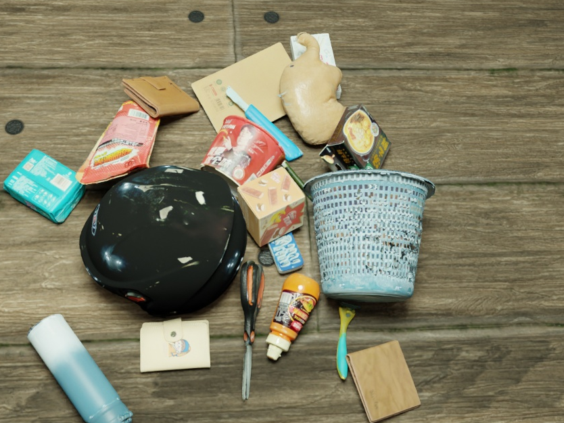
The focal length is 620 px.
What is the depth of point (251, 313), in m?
1.039
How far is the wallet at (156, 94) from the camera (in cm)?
121.0
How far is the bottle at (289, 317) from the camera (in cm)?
105.6
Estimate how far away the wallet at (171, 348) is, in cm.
104.0
